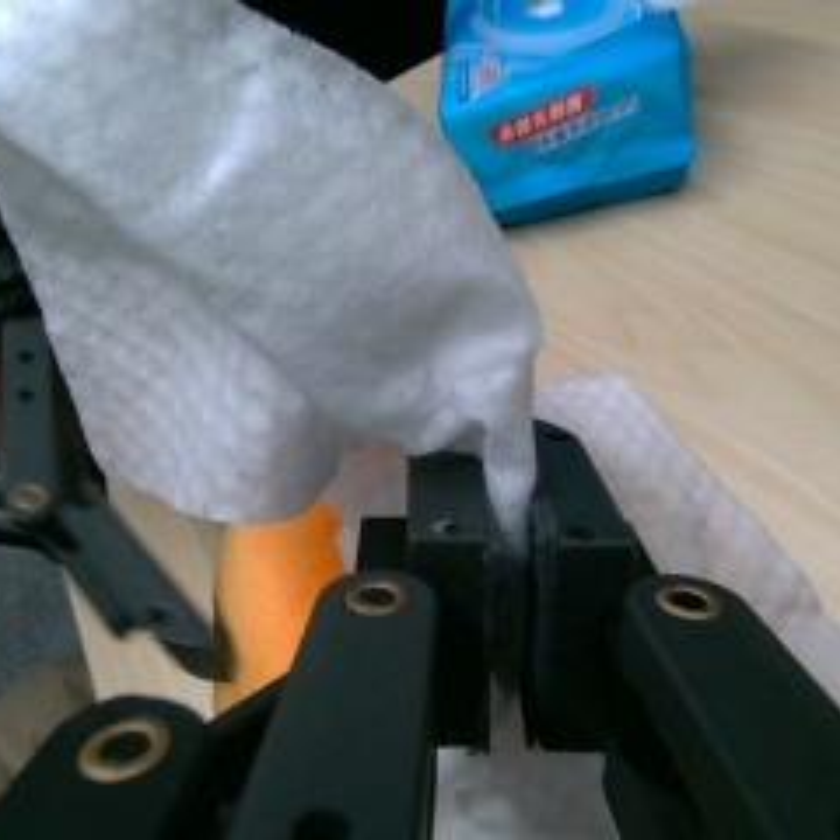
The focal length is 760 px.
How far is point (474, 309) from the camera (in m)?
0.087
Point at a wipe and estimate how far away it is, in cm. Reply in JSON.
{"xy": [274, 274], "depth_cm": 8.0}
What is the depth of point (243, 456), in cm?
9.6
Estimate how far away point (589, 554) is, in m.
0.074
